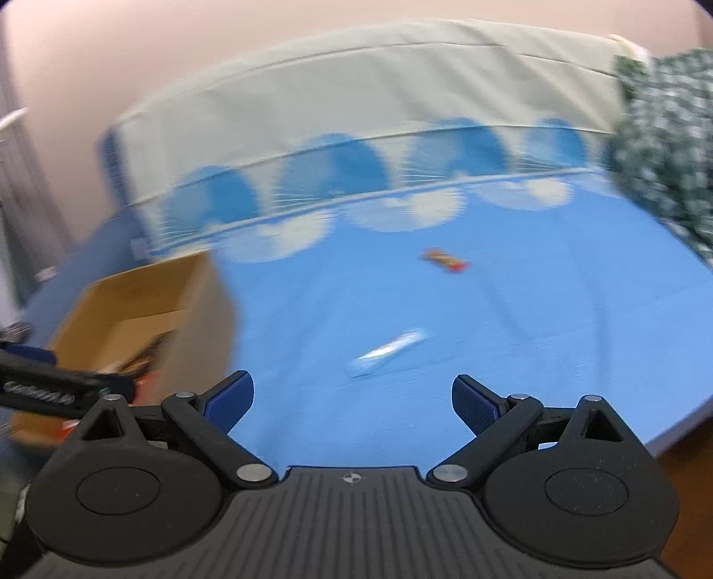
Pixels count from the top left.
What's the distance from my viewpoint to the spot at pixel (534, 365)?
0.365 m
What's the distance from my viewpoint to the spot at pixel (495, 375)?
0.371 m
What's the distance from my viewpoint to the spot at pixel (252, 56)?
0.588 m
